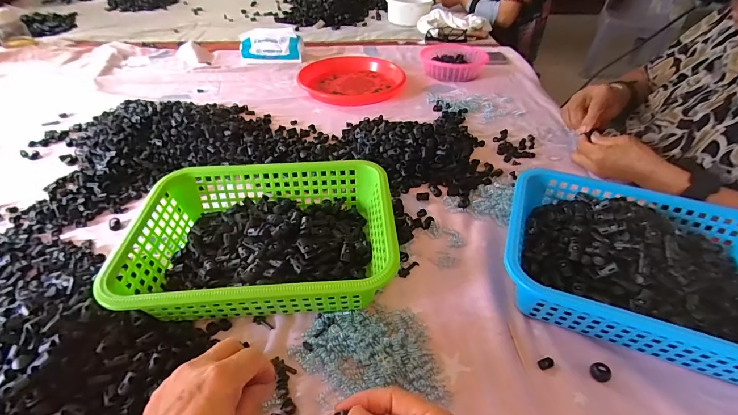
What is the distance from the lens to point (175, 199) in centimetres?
48.0

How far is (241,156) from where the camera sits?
614mm

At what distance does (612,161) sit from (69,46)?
1427 mm

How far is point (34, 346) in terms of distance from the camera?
0.325 metres

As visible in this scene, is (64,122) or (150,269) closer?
(150,269)

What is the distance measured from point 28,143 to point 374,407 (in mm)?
806

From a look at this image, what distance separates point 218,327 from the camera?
15.57 inches

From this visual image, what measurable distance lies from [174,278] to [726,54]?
2.862 feet

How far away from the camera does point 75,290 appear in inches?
15.05

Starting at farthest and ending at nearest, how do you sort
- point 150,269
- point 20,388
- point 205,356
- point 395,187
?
point 395,187, point 150,269, point 20,388, point 205,356

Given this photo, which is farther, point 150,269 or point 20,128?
point 20,128

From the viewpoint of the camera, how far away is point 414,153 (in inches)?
23.74

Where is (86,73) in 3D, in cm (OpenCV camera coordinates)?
(-73.2, -34.6, 93.5)

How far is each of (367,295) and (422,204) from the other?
0.679 feet

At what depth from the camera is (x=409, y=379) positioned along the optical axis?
13.82 inches

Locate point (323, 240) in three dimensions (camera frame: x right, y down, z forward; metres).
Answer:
(-0.056, 0.041, 0.443)

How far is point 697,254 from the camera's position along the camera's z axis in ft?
1.361

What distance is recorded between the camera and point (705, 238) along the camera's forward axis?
0.442 metres

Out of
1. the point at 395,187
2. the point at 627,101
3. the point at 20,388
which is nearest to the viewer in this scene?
the point at 20,388

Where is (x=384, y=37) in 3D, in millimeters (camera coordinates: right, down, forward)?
(50, -543, 1155)

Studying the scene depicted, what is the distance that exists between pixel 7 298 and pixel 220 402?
1.215ft

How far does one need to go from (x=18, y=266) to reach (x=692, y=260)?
2.628 ft

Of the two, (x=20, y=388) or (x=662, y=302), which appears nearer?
(x=20, y=388)
